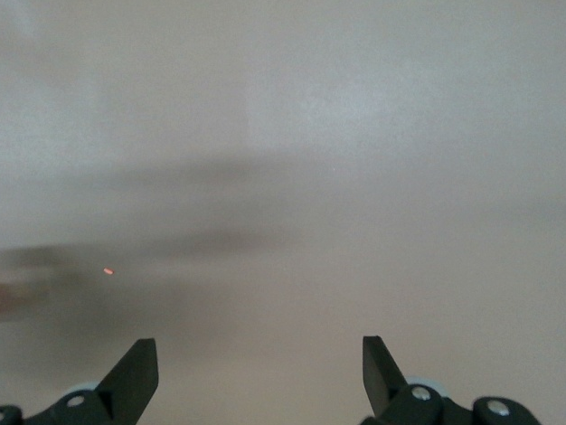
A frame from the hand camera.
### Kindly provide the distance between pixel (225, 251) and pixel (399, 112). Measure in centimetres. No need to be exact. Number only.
32

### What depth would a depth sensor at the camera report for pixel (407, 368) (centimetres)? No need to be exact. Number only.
56

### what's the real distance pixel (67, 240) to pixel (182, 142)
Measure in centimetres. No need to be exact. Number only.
24

